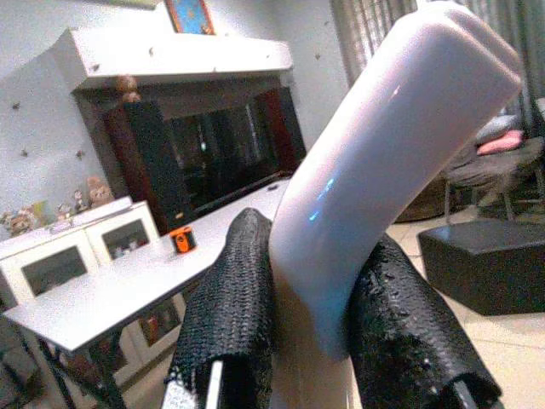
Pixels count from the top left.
Quick one: depth of the point at (403,73)? Answer in a sentence.
I'd estimate 62 mm.
Measure the point at (356,223) to the point at (439,83), straight line. Answer in a sentence.
The distance is about 29 mm.
How far back from the lens is the point at (356,223)? Tell me briefly.
66 mm, roughly.
Give an estimate of the distance between the point at (439,86) and the point at (354,150). Tell me briefly.
About 18 mm apart.
Please give distance of the point at (403,73) from the point at (465,132). Tell me briefly.
Looks like 16 mm.
